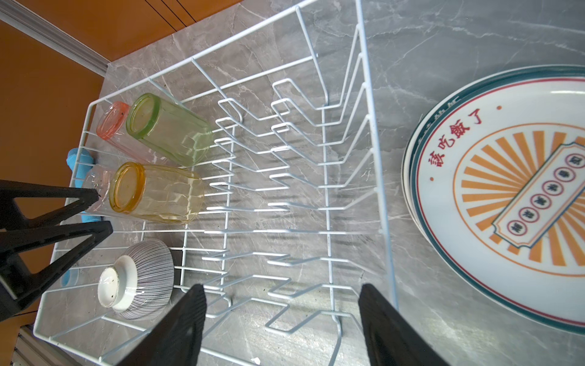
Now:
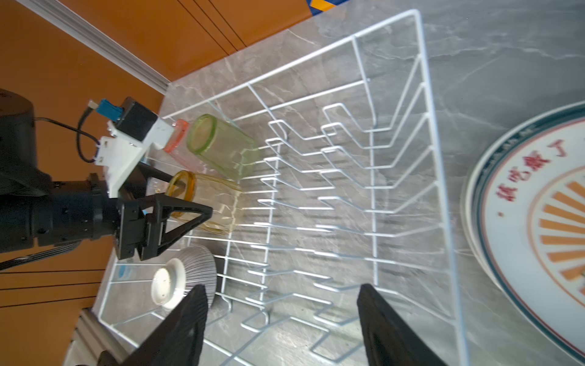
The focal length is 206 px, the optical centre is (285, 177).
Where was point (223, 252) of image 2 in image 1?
[181, 244]
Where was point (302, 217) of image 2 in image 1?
[260, 199]
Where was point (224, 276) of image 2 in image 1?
[182, 268]
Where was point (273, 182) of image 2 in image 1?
[229, 166]
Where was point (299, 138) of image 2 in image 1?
[254, 118]
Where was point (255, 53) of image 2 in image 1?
[205, 30]
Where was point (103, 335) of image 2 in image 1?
[50, 352]
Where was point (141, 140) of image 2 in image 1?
moved
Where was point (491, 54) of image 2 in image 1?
[427, 32]
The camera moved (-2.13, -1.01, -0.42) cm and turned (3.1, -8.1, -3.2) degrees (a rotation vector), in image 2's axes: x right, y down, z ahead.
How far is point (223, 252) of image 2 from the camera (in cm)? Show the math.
Match in image 1: (181, 244)
Lens distortion: small
Without the rotation = (181, 244) rotated by (-3.1, 8.1, 3.2) degrees = (210, 247)
Disparity in x = 210 - 223 = -13 px
Pixels from centre = 210 - 285 = -75 px
Depth = (focal length * move right - pixels from centre * move ahead) / disparity = (206 * (-2.13) - (-75) * (-0.42)) / (-13) = (-438.78 - 31.5) / (-13) = -470.28 / (-13) = 36.2 cm
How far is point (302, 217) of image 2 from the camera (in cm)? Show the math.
Match in image 1: (260, 199)
Lens distortion: small
Without the rotation = (260, 199) rotated by (-3.1, 8.1, 3.2) degrees = (288, 210)
Disparity in x = 288 - 302 = -14 px
Pixels from centre = 288 - 285 = 3 px
Depth = (focal length * move right - pixels from centre * move ahead) / disparity = (206 * (-2.13) - 3 * (-0.42)) / (-14) = (-438.78 - (-1.26)) / (-14) = -437.52 / (-14) = 31.3 cm
